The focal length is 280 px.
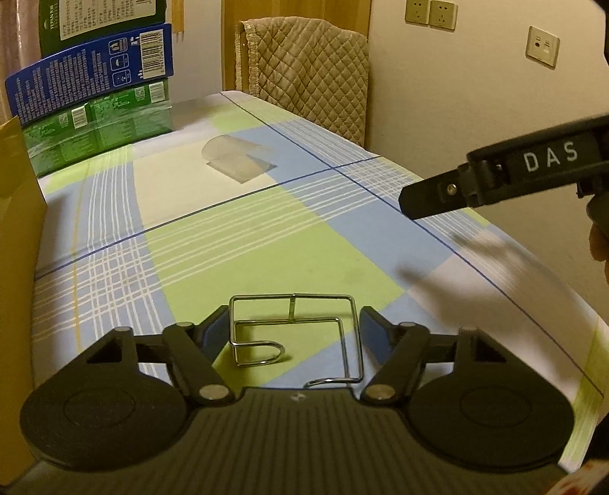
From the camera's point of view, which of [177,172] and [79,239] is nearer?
[79,239]

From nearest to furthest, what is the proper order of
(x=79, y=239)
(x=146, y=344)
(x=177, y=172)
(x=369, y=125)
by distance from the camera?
(x=146, y=344) < (x=79, y=239) < (x=177, y=172) < (x=369, y=125)

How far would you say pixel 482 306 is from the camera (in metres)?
0.184

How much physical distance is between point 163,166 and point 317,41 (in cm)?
56.8

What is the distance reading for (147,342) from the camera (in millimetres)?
84

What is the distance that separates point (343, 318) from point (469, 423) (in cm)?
13.6

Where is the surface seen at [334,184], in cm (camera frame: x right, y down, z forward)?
(4.0, -6.2, 30.5)

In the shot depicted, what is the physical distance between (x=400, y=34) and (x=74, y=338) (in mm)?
990

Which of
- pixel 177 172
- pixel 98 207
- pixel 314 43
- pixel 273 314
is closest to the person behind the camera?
pixel 273 314

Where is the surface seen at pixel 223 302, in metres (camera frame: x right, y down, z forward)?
(-0.051, 0.041, 0.185)

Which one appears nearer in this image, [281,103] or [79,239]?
[79,239]

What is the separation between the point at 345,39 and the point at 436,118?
13.80 inches

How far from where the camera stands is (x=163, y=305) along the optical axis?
17.9 centimetres

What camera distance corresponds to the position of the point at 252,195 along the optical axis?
0.282 metres

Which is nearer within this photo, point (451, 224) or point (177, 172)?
point (451, 224)

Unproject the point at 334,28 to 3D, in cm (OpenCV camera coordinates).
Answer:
(10.1, -59.1, 62.2)

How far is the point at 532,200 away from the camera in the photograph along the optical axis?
554mm

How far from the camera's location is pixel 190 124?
443 mm

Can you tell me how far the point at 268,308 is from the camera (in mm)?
183

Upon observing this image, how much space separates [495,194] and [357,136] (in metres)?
0.846

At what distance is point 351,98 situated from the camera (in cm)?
76.7

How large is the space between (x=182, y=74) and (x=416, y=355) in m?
1.112

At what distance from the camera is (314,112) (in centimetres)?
72.9
